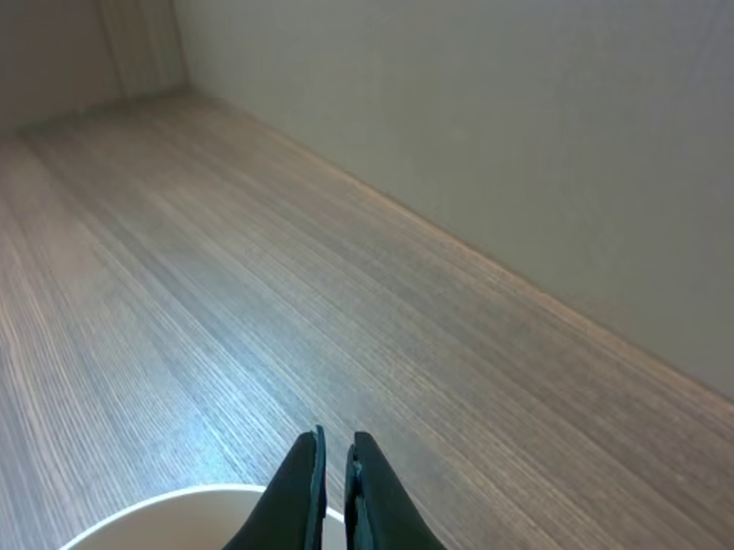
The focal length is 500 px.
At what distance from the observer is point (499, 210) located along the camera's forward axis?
42.4cm

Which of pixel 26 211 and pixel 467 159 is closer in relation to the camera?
pixel 467 159

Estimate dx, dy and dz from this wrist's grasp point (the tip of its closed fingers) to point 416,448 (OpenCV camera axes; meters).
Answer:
(0.037, 0.076, 0.222)

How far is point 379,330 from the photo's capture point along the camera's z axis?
39.3 cm

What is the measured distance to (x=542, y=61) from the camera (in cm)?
33.7

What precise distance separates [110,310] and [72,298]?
44 millimetres

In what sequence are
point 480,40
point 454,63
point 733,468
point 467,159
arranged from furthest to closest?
point 467,159
point 454,63
point 480,40
point 733,468

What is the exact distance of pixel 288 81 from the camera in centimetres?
58.4

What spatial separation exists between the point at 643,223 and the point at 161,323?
0.36 metres

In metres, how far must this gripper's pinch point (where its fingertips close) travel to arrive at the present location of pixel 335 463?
0.23

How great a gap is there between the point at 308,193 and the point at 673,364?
14.55 inches

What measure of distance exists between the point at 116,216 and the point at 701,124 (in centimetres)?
50.9

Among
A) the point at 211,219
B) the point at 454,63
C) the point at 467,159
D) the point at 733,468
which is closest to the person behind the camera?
the point at 733,468

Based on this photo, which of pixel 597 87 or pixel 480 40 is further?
pixel 480 40

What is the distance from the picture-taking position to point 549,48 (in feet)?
1.08

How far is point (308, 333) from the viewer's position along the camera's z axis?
0.39m

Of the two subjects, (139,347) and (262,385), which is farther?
(139,347)

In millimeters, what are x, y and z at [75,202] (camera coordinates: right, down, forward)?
(-328, -82, 537)

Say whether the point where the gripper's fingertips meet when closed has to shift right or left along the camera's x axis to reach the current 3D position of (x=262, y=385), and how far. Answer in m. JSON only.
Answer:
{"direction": "left", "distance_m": 0.070}

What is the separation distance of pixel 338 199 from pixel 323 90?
0.396ft

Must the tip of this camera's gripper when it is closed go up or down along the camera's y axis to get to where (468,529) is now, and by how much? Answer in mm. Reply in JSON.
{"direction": "down", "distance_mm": 108}

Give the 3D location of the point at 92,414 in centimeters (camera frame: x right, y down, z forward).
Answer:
(-19.1, 9.8, 33.3)

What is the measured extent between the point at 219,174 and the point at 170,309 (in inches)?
8.85

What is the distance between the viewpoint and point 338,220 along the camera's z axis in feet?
1.66

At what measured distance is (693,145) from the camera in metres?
0.29

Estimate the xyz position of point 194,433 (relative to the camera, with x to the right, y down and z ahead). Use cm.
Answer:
(-11.5, 10.6, 32.3)

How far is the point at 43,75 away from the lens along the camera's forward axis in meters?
0.67
